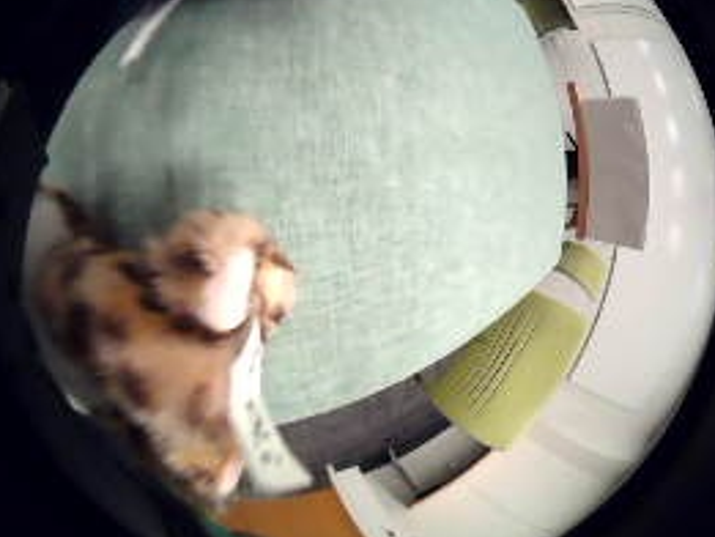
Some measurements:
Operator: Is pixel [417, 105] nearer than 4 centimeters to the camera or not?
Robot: No
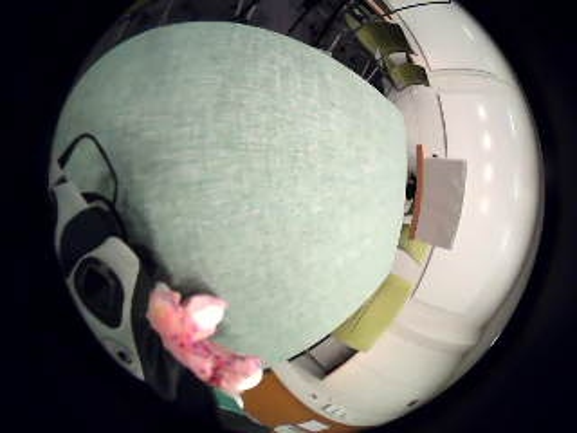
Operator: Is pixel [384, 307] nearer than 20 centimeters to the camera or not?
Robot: No
